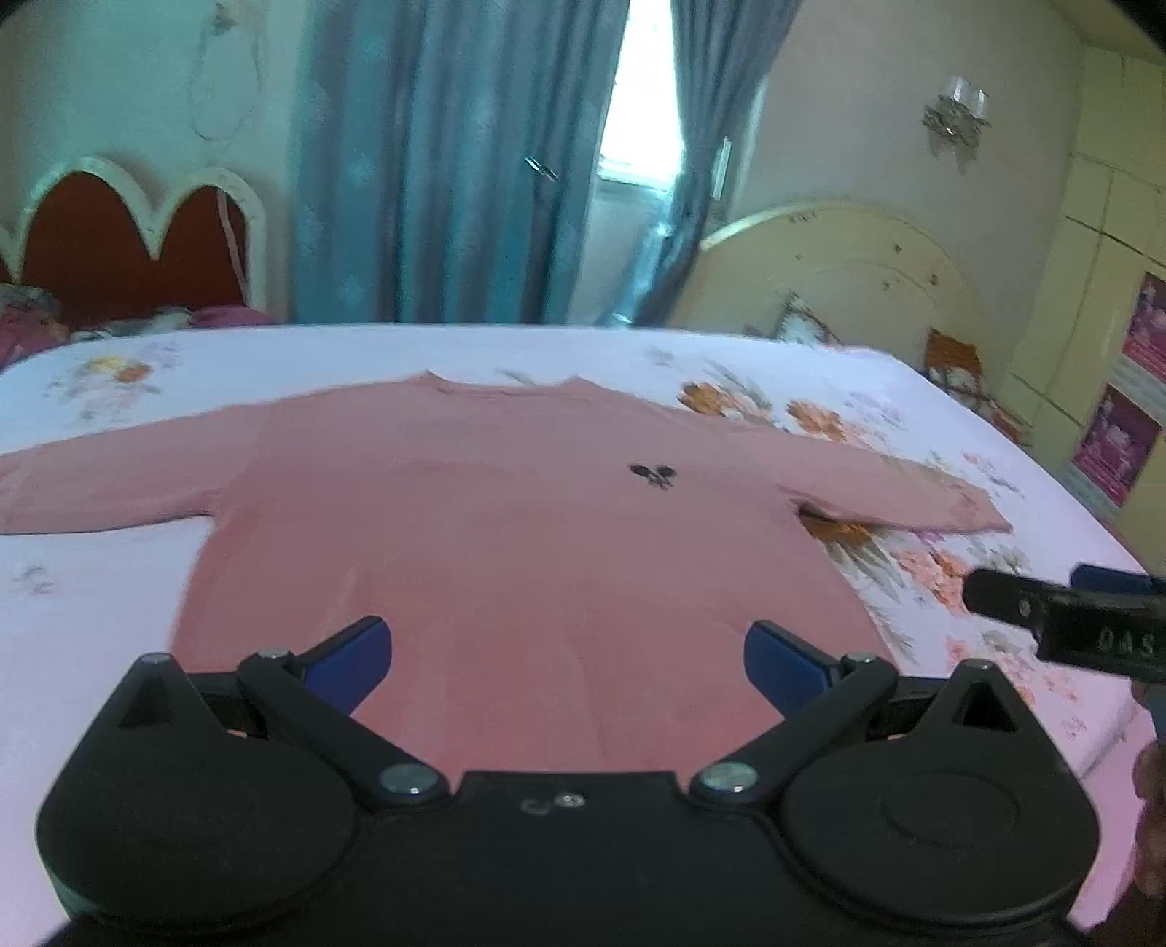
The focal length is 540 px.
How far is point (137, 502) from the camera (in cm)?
32.8
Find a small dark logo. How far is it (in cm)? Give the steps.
Pixel: (653, 476)
Opposite edges: (629, 464), (672, 480)
Apparent span = √((672 - 629)² + (480 - 464)²) = 46 px
Real span ≈ 4.2 cm
Depth = focal length · real span / apparent span = 540 · 4.2 / 46 = 49.3 cm
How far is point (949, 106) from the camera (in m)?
1.18
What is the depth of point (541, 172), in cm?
122.5
